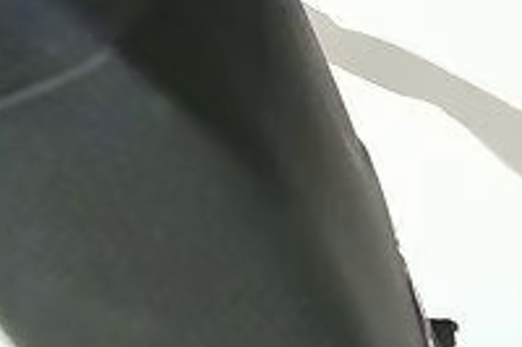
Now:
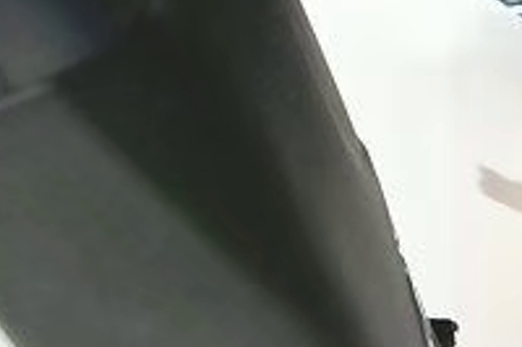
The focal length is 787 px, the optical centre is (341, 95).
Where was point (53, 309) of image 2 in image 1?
on the gripper
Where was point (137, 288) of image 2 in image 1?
on the gripper
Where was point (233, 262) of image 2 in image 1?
on the gripper
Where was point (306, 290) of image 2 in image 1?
on the gripper
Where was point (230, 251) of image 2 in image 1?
on the gripper
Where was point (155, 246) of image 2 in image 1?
on the gripper
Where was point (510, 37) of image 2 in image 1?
out of view
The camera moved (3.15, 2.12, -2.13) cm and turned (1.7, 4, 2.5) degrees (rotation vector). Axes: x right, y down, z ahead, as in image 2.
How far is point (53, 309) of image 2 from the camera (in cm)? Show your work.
Match in image 1: it moves with the camera, so can't triangulate
Estimated depth ≈ 6.3 cm
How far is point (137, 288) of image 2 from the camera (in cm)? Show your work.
Match in image 1: it moves with the camera, so can't triangulate
Estimated depth ≈ 6.2 cm
